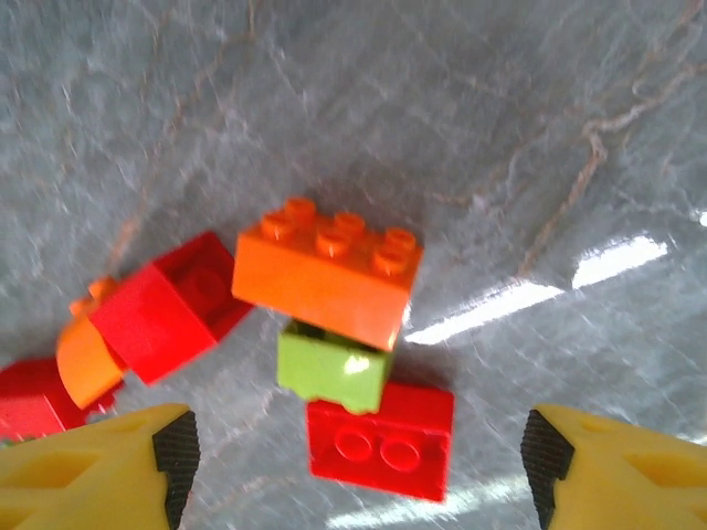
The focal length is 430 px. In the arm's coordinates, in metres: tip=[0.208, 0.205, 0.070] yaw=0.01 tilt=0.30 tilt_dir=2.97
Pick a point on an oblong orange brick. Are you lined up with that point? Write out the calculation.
Oblong orange brick: at (327, 271)
Where the gripper would land: (387, 356)
Offset right in the picture ≈ -0.016 m
Offset up in the picture ≈ 0.024 m
Picture right, in the arm's axes = (cos(yaw), sin(yaw)) = (cos(0.01), sin(0.01)) = (1.000, 0.010)
Picture up, in the arm's axes = (-sin(yaw), cos(yaw)) = (-0.010, 1.000)
Move = offset right · picture right + offset up · picture up = -0.016 · (1.000, 0.010) + 0.024 · (-0.010, 1.000) = (-0.016, 0.024) m
Target = tip + move = (0.208, 0.205) + (-0.016, 0.024) = (0.192, 0.229) m
Length of the move = √((-0.016)² + 0.024²) = 0.029 m
Lined up (within 0.02 m)? 0.029 ≥ 0.02, so no
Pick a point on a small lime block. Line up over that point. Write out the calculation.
Small lime block: at (331, 370)
Where the gripper would land: (387, 356)
Offset right in the picture ≈ -0.015 m
Offset up in the picture ≈ -0.007 m
Picture right, in the arm's axes = (cos(yaw), sin(yaw)) = (cos(0.01), sin(0.01)) = (1.000, 0.010)
Picture up, in the arm's axes = (-sin(yaw), cos(yaw)) = (-0.010, 1.000)
Move = offset right · picture right + offset up · picture up = -0.015 · (1.000, 0.010) + (-0.007) · (-0.010, 1.000) = (-0.015, -0.007) m
Target = tip + move = (0.208, 0.205) + (-0.015, -0.007) = (0.193, 0.198) m
Length of the move = √((-0.015)² + (-0.007)²) = 0.017 m
Already lined up (within 0.02 m)? 0.017 < 0.02, so yes
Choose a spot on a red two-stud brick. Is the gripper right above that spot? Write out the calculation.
Red two-stud brick: at (381, 443)
Where the gripper would land: (387, 356)
Offset right in the picture ≈ -0.003 m
Offset up in the picture ≈ -0.042 m
Picture right, in the arm's axes = (cos(yaw), sin(yaw)) = (cos(0.01), sin(0.01)) = (1.000, 0.010)
Picture up, in the arm's axes = (-sin(yaw), cos(yaw)) = (-0.010, 1.000)
Move = offset right · picture right + offset up · picture up = -0.003 · (1.000, 0.010) + (-0.042) · (-0.010, 1.000) = (-0.003, -0.042) m
Target = tip + move = (0.208, 0.205) + (-0.003, -0.042) = (0.205, 0.163) m
Length of the move = √((-0.003)² + (-0.042)²) = 0.042 m
Lined up (within 0.02 m)? 0.042 ≥ 0.02, so no
